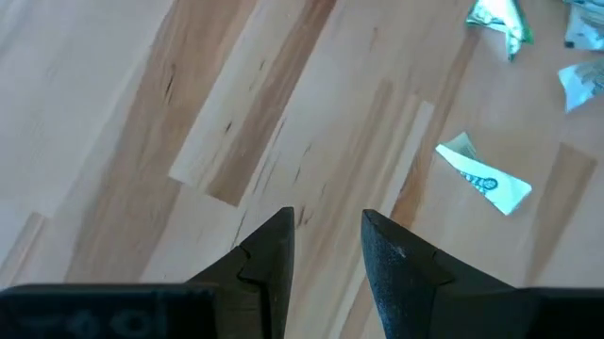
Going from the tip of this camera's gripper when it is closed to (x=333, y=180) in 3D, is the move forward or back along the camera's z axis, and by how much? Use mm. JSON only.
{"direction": "forward", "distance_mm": 79}

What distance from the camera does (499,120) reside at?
20.6 cm

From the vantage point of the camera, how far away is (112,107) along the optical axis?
17.5 cm

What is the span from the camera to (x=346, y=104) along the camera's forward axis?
0.193 m

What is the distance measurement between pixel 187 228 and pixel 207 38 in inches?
4.50

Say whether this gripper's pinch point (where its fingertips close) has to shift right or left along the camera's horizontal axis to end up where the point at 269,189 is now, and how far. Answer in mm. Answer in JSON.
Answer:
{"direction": "left", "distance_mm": 31}

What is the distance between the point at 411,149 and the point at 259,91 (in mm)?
102

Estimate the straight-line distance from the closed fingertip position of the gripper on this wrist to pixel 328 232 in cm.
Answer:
7.8

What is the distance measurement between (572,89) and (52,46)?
0.323 m

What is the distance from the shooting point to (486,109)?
20.5cm

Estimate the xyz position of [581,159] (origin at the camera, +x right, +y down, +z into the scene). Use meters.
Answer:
(0.194, -0.009, 0.212)

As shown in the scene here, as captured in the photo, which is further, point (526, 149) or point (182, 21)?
point (526, 149)

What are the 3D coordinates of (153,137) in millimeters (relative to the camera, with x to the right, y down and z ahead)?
(-87, -20, 176)

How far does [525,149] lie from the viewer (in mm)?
207

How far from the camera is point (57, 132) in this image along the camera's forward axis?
0.557 feet

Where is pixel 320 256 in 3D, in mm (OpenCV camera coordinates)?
(10, 51, 184)

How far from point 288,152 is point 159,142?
7.5cm

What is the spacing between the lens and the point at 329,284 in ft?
0.603

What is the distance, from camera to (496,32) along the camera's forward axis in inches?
8.26

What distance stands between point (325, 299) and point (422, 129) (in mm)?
123

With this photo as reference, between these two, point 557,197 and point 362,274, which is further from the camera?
point 557,197

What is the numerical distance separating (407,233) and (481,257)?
0.145 meters

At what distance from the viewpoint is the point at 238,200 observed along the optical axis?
7.09 inches

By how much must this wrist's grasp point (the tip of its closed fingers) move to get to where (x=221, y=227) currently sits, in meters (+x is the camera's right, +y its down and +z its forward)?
(-0.058, 0.013, 0.068)

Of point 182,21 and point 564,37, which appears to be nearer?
point 182,21
